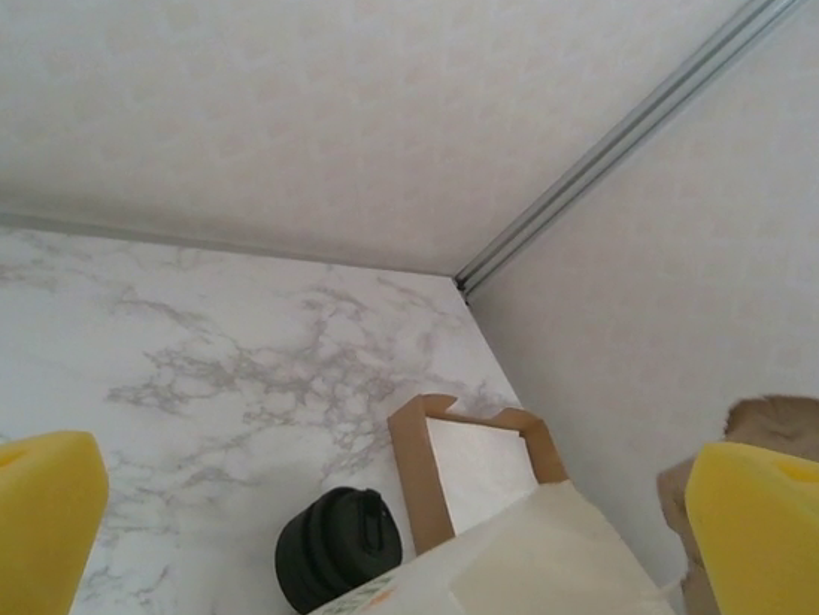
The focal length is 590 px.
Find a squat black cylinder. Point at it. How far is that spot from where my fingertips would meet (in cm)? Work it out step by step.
Where the fingertips would meet: at (397, 467), depth ≈ 9.5 cm
Squat black cylinder: at (339, 550), depth ≈ 42.4 cm
Forward = object depth - fingertip depth = 42.4 - 9.5 = 32.9 cm
Right of the fingertips ≈ -3.9 cm
Down from the fingertips ≈ 16.3 cm
Distance = √(forward² + right² + down²) = √(32.9² + (-3.9)² + 16.3²) = 36.9 cm
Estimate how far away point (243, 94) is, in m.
0.510
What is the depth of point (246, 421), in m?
0.523
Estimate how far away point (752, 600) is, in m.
0.079
